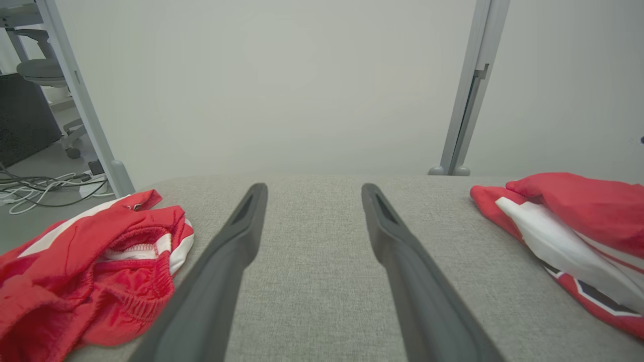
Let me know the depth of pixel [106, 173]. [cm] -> approximately 79.1 centimeters
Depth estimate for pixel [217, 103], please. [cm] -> approximately 63.5 centimeters
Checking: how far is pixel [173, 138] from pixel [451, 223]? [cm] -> approximately 72.6 centimeters
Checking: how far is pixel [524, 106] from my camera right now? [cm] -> approximately 58.2 centimeters
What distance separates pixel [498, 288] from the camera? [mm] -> approximately 198 millimeters
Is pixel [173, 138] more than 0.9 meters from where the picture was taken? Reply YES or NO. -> NO
